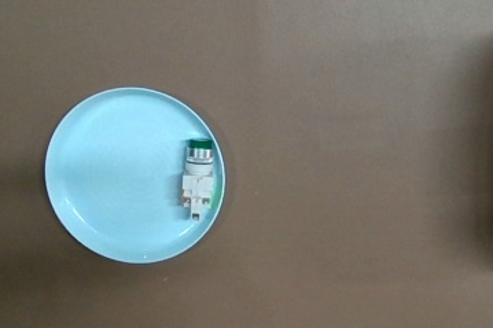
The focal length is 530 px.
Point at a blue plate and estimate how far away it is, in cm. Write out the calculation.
Location: (116, 150)
Endpoints: (46, 175), (223, 175)
Span in pixels = 223 − 46 = 177 px
True span ≈ 18.4 cm
Distance = focal length × true span ÷ span in pixels = 530 × 18.4 ÷ 177 = 55.1 cm
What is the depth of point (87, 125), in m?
0.55
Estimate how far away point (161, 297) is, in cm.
60.1
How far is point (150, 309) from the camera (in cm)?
60.5
